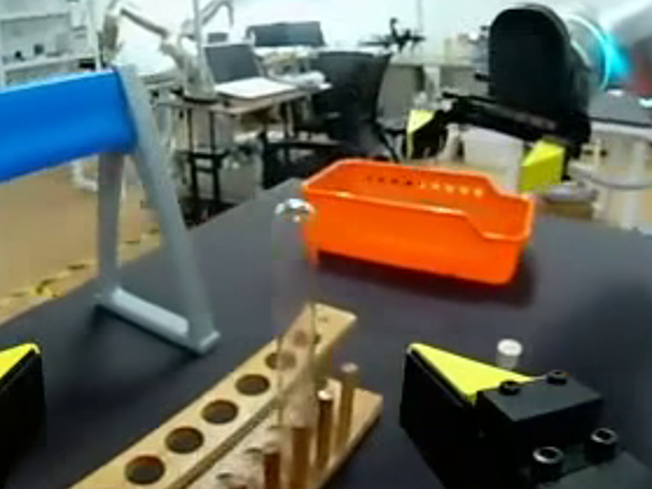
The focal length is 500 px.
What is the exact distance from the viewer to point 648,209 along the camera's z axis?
8.823 feet

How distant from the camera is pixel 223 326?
1.664ft

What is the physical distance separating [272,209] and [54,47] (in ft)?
14.73

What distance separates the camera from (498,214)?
2.188ft

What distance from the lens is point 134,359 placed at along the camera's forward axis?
17.52 inches

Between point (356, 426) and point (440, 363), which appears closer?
point (440, 363)

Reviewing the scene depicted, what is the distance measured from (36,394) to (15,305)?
7.147 feet

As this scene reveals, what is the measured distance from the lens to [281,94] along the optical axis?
2274 mm

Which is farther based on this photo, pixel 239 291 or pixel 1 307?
pixel 1 307

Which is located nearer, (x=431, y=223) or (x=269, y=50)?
(x=431, y=223)

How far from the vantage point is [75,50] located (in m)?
4.25

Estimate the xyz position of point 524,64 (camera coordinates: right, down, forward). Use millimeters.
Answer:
(169, -138, 366)

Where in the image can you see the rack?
(232, 487)

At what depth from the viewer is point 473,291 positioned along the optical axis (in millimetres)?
570

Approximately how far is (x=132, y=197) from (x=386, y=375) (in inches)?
120.34

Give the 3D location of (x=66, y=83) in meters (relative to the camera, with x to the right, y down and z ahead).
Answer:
(-0.202, -0.125, 0.338)

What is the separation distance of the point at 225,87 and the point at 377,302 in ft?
6.62

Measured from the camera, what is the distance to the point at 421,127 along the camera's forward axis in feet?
1.19
